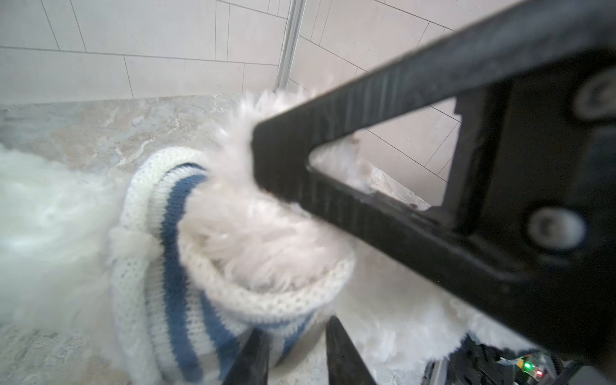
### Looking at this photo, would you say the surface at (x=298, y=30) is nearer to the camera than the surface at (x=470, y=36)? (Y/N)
N

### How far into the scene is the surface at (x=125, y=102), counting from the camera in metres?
0.466m

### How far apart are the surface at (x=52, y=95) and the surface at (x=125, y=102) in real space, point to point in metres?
0.113m

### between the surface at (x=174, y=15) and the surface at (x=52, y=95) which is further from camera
the surface at (x=174, y=15)

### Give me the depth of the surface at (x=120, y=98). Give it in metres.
0.492m

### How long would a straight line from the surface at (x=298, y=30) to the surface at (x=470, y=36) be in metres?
0.813m

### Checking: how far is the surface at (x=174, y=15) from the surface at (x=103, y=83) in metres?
0.208m

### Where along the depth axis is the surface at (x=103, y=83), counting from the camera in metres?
0.457m

